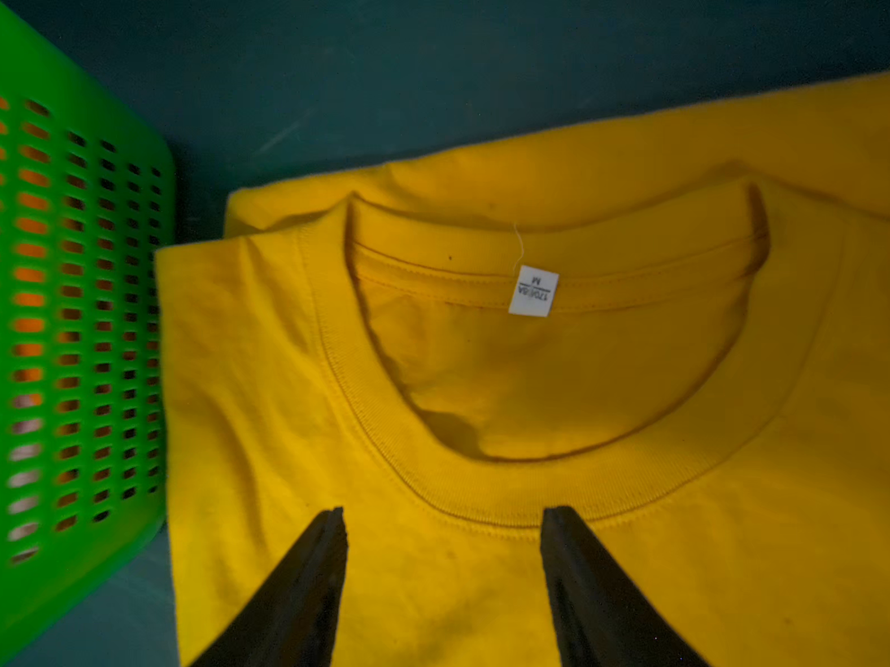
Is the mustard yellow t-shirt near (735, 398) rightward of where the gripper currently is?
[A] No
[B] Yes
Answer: [B]
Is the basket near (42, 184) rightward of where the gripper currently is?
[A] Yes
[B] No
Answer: [B]
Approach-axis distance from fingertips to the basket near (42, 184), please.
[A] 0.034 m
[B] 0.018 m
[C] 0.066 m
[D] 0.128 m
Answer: [C]
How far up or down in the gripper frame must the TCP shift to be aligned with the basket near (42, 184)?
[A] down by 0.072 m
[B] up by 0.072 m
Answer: [B]
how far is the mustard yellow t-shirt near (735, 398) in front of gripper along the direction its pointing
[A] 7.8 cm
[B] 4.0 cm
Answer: [B]
